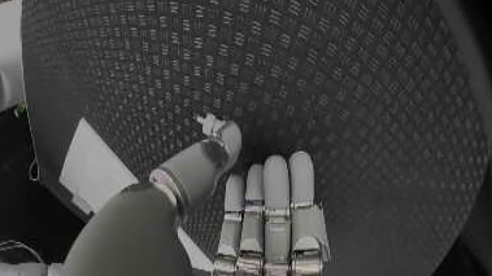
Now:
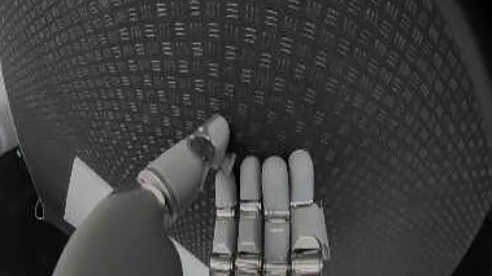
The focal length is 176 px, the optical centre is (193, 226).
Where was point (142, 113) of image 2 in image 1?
[148, 86]
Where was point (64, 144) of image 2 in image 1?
[72, 106]
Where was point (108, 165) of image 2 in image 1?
[111, 129]
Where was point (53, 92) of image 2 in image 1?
[69, 57]
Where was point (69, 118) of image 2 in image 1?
[81, 82]
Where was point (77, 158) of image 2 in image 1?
[82, 121]
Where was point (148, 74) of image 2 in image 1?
[158, 55]
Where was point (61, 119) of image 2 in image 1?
[73, 83]
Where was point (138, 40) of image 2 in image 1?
[152, 26]
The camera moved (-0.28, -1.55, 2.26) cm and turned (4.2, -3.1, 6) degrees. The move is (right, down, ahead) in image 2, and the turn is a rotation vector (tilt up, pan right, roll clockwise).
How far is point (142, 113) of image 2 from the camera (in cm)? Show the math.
Same point in image 1: (148, 86)
Lens distortion: too large to triangulate
Estimated depth ~ 11.5 cm
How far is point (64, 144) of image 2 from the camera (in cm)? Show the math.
Same point in image 1: (72, 106)
Lens distortion: too large to triangulate
Estimated depth ~ 17.5 cm
